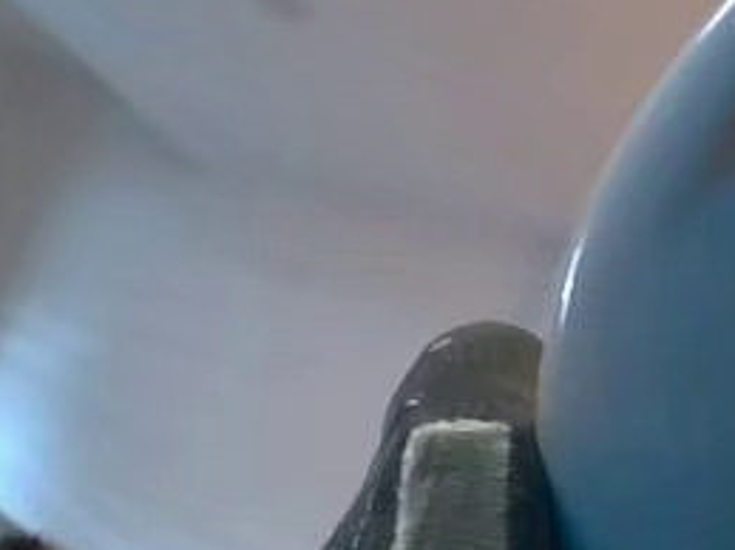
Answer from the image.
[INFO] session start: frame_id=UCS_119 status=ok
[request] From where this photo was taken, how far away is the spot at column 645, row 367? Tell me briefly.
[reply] Close to 6.5 cm.
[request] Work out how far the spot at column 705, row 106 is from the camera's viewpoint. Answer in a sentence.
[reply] It's 6.3 cm away.
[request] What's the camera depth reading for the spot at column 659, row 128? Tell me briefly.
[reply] Close to 6.5 cm.
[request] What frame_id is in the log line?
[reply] UCS_119
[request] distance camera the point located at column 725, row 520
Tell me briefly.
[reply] 6.5 cm, roughly.
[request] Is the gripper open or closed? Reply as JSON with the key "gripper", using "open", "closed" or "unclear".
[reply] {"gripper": "unclear"}
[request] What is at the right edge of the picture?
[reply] a smooth, shiny blue curved object
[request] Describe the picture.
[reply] A blurry close-up shows a dark, rounded gripper finger with a greyish pad next to a glossy blue curved object, against a pale, out-of-focus background.
